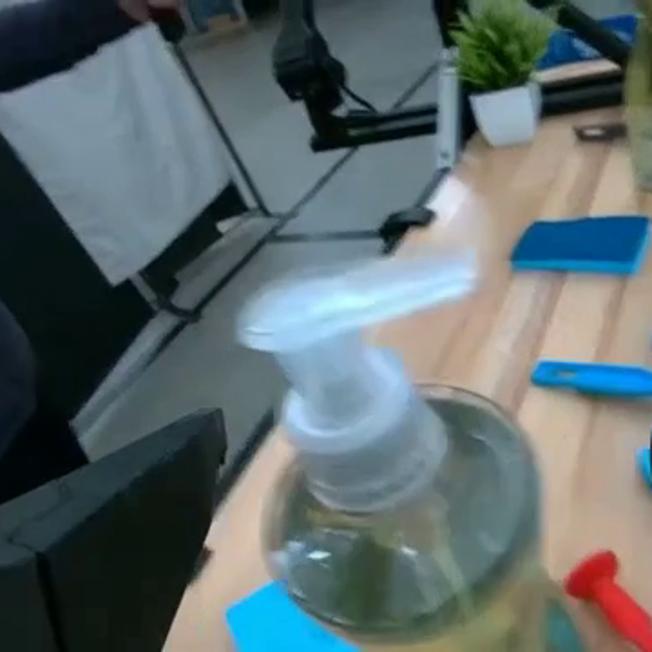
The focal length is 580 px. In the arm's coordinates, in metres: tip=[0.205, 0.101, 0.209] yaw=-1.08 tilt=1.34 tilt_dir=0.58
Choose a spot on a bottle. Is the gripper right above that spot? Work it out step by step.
Bottle: pixel (401, 527)
Spot straight below the gripper: (433, 427)
Error right in the image ≈ -0.012 m
Error up in the image ≈ -0.008 m
Image right, in the arm's axes = (cos(yaw), sin(yaw)) = (cos(-1.08), sin(-1.08)) = (0.471, -0.882)
Image up, in the arm's axes = (-sin(yaw), cos(yaw)) = (0.882, 0.471)
Move = error right × image right + error up × image up = -0.012 × (0.471, -0.882) + (-0.008) × (0.882, 0.471) = (-0.013, 0.007) m
Target = tip + move = (0.205, 0.101) + (-0.013, 0.007) = (0.192, 0.108) m
Length of the move = √((-0.013)² + 0.007²) = 0.015 m
Lined up (within 0.02 m)? 0.015 < 0.02, so yes
